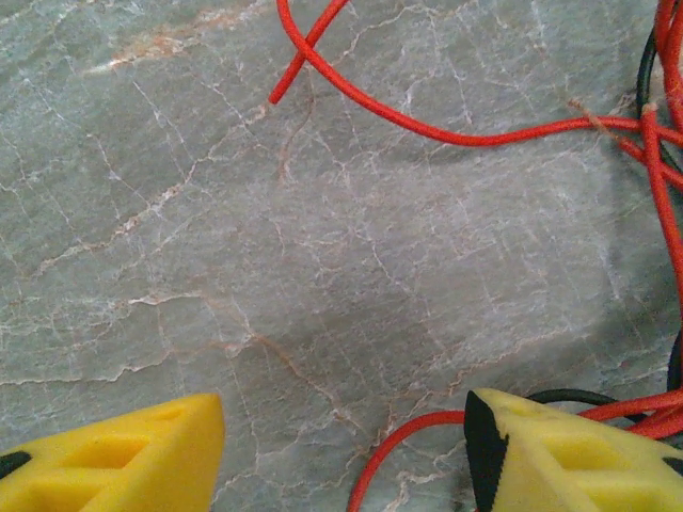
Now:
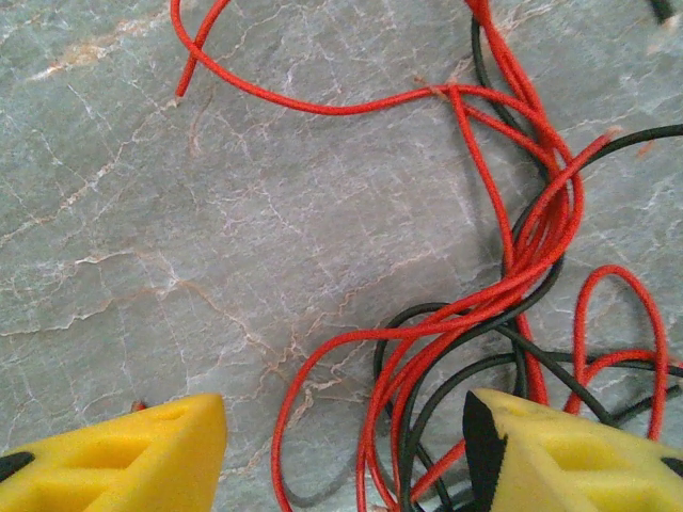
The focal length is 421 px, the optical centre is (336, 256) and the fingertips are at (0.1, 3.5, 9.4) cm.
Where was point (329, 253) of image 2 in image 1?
[442, 319]
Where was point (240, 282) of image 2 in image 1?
[330, 345]
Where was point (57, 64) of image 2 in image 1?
[122, 56]
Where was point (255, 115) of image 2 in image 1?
[363, 141]
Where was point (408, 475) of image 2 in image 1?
out of view
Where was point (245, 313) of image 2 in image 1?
[334, 383]
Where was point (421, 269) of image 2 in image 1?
[553, 349]
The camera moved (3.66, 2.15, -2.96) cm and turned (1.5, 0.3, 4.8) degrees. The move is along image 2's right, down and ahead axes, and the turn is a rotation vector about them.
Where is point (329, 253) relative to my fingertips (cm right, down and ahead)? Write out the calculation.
Same point in image 1: (442, 319)
Lens distortion: small
Without the rotation = (442, 319) rotated by (-1.5, -0.3, -4.8) degrees = (445, 321)
Parallax in x = 445 - 329 = 116 px
Pixels from centre = 445 - 336 = 109 px
Depth = (focal length * move right - pixels from centre * move ahead) / parallax = (421 * 3.66 - 109 * (-2.96)) / 116 = (1540.86 - (-322.64)) / 116 = 1863.5 / 116 = 16.1 cm
Right of the camera = (x - centre x) * depth / focal length = (329 - 336) * 16.1 / 421 = -0.3 cm
Down from the camera = (y - centre y) * depth / focal length = (253 - 256) * 16.1 / 421 = -0.1 cm
Offset = (right, down, depth) - fingertips = (-0.3, -0.1, 16.1) - (0.1, 3.5, 9.4) = (-0.4, -3.6, 6.7) cm
Is that point where the fingertips would close? no
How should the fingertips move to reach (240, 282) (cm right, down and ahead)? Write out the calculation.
Same point in image 1: (330, 345)
Lens distortion: small
Without the rotation = (330, 345) rotated by (-1.5, -0.3, -4.8) degrees = (336, 357)
Parallax in x = 336 - 240 = 96 px
Pixels from centre = 336 - 336 = 0 px
Depth = (focal length * move right - pixels from centre * move ahead) / parallax = (421 * 3.66 - 0 * (-2.96)) / 96 = (1540.86 - 0) / 96 = 1540.86 / 96 = 16.1 cm
Right of the camera = (x - centre x) * depth / focal length = (240 - 336) * 16.1 / 421 = -3.7 cm
Down from the camera = (y - centre y) * depth / focal length = (282 - 256) * 16.1 / 421 = 1.0 cm
Offset = (right, down, depth) - fingertips = (-3.7, 1.0, 16.1) - (0.1, 3.5, 9.4) = (-3.8, -2.5, 6.7) cm
Is that point where the fingertips would close? no
